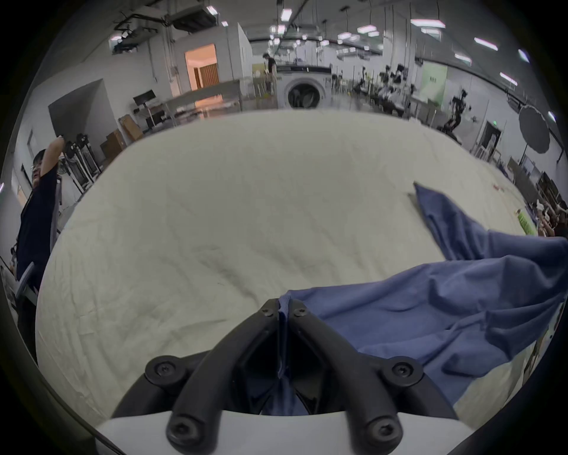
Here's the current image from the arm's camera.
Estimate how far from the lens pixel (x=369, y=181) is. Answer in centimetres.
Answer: 26.3 centimetres
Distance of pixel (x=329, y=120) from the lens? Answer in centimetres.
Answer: 48.4 centimetres
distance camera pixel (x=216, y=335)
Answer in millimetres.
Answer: 129 millimetres
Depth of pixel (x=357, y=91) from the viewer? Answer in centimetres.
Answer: 540.3 centimetres
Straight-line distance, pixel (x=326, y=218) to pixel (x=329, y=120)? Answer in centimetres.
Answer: 45.9 centimetres
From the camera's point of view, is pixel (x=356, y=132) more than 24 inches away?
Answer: no
